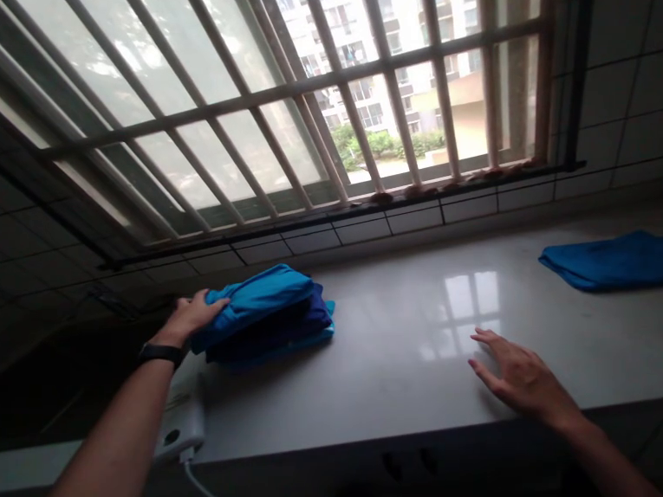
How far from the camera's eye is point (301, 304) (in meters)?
0.554

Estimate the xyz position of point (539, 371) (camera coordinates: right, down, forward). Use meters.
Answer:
(0.263, 0.207, 0.332)

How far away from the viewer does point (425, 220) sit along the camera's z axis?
2.390 feet

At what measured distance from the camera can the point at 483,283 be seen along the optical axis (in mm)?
966

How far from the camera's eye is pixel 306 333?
1.771 feet

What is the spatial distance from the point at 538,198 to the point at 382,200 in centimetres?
42.4

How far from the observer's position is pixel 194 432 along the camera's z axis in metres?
0.448

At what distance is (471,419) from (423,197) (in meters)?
0.575

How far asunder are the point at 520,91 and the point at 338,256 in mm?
711

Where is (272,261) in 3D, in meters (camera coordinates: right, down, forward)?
(-0.176, 0.051, 0.858)

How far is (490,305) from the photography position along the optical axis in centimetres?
106.6

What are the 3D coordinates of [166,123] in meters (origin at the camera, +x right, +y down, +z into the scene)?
(-0.338, -0.342, 0.585)

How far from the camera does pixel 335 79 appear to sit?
51.3 centimetres

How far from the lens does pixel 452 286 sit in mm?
952

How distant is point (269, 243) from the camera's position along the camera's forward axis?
812mm
